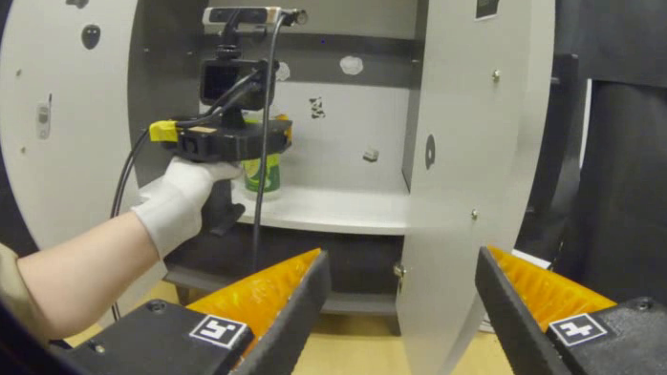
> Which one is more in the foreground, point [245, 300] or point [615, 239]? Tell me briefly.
point [245, 300]
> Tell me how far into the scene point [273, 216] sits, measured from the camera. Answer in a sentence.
It's 461 mm away.
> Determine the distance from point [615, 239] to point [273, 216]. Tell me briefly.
roughly 918 mm
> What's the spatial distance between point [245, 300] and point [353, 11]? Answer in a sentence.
I'd say 631 mm.
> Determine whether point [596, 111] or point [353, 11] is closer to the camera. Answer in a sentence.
Point [353, 11] is nearer.
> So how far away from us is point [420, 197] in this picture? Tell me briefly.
Close to 361 mm.
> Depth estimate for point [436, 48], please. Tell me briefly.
296 mm or so.
